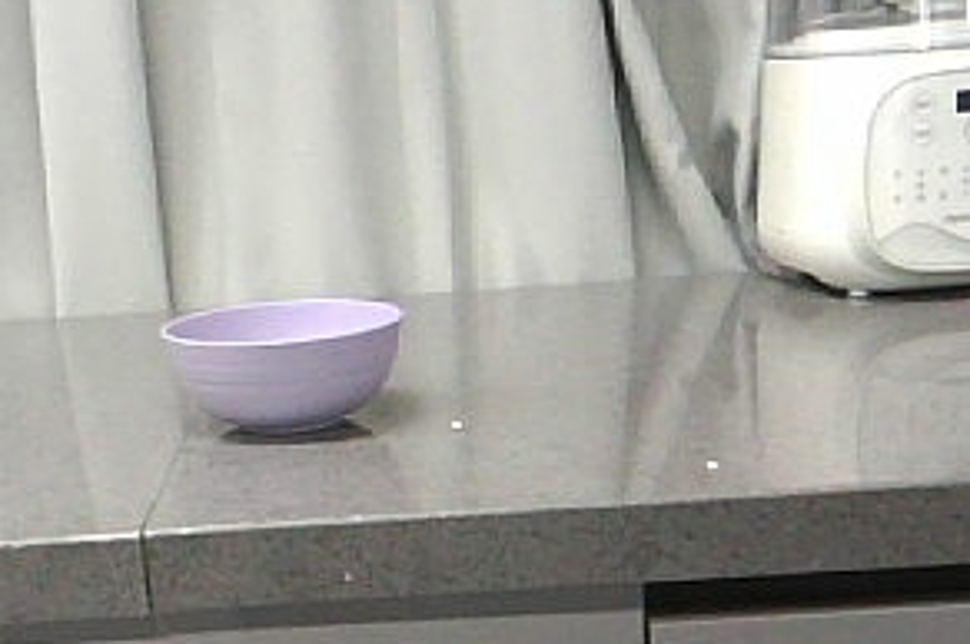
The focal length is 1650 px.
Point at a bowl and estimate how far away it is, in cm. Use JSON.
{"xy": [267, 363], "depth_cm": 85.4}
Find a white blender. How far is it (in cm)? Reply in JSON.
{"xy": [925, 131], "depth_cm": 110.0}
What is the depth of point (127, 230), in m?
1.339
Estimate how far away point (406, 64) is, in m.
1.319
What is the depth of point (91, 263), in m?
1.349
